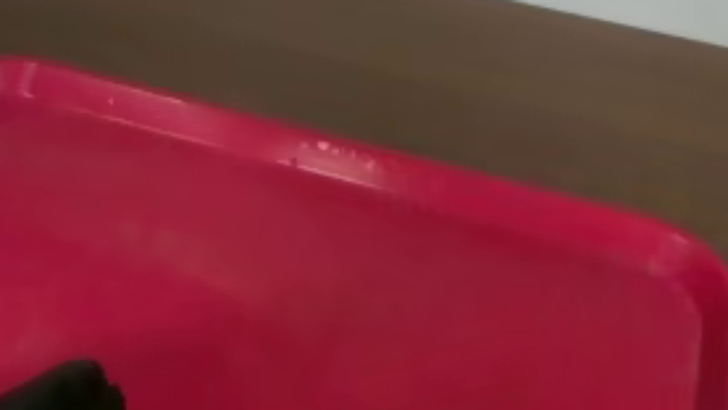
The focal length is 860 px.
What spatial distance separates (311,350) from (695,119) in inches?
11.24

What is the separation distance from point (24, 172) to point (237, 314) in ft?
0.46

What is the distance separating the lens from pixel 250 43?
0.55 m

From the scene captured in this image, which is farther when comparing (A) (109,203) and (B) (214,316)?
(A) (109,203)

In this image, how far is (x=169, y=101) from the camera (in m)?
0.45

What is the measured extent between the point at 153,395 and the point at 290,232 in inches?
3.87

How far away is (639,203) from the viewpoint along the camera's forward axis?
0.42 m

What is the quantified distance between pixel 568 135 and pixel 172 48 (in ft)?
0.80

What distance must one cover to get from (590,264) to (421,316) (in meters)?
0.08

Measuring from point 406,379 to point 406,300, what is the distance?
0.138ft

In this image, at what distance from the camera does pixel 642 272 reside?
1.226ft

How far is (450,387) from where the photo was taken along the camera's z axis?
32.1 cm

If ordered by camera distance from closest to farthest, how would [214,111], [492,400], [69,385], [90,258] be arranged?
[69,385] < [492,400] < [90,258] < [214,111]

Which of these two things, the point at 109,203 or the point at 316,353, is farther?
the point at 109,203

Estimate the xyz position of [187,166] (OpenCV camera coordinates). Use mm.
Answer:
(-82, -20, 432)

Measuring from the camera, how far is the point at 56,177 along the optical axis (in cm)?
42.2

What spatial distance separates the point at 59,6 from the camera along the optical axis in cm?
57.3

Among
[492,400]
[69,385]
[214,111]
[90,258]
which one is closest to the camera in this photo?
[69,385]

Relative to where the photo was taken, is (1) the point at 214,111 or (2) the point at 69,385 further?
(1) the point at 214,111

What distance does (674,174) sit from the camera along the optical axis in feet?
1.45

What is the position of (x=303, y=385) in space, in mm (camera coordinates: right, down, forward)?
(-19, 63, 323)

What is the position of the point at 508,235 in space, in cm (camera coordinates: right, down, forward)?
(6.7, 1.4, 39.3)

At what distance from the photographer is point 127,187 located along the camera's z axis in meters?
0.42
